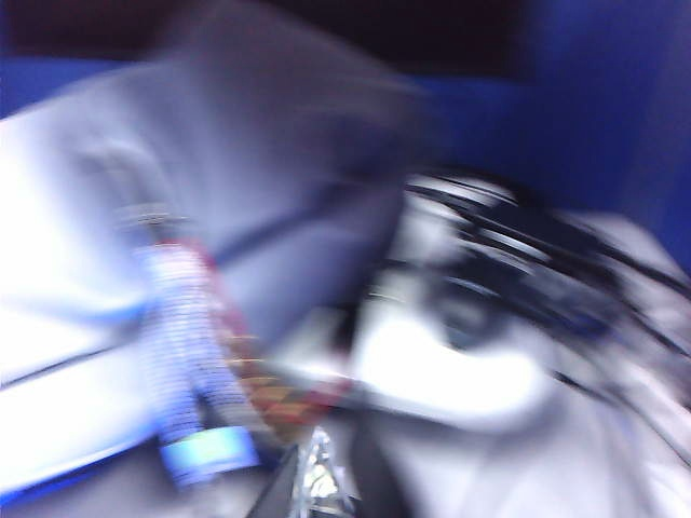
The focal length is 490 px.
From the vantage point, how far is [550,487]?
0.287 meters

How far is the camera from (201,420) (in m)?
0.242

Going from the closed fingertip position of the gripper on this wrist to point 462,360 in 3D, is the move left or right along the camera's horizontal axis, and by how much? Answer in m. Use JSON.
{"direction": "right", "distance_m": 0.077}

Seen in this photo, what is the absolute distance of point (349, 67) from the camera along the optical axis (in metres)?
0.327

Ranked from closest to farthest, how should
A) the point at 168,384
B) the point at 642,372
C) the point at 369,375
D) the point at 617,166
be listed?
the point at 168,384 < the point at 369,375 < the point at 642,372 < the point at 617,166

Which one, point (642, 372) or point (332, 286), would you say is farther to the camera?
point (642, 372)

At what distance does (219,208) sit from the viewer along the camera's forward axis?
0.275 m

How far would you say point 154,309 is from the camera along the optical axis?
0.840 ft

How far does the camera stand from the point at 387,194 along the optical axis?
306 mm

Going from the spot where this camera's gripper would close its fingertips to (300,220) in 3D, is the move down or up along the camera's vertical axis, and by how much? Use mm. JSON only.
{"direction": "up", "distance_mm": 58}

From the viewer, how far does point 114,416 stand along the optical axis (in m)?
0.237

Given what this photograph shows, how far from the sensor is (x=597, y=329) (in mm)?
401

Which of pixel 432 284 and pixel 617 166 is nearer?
pixel 432 284

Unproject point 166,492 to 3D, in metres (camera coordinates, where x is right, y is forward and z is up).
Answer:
(-0.104, 0.279, -0.133)

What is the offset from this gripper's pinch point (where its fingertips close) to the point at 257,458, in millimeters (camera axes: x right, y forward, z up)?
(-40, 159, -67)

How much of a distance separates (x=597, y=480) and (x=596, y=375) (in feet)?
0.315

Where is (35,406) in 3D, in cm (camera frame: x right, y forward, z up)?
(-15.2, 23.6, -7.2)

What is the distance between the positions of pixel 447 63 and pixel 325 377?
1.136 feet

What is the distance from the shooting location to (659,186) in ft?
2.008

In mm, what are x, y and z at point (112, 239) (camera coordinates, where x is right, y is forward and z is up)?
(-130, 269, 10)

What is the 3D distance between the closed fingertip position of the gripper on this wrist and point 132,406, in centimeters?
17.7

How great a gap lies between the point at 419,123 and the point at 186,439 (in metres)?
0.222

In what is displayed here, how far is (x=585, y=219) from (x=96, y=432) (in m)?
0.632

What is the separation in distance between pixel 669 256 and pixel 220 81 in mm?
524

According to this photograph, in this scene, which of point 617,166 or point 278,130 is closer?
point 278,130

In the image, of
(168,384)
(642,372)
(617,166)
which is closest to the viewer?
(168,384)

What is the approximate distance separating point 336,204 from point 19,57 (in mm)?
534
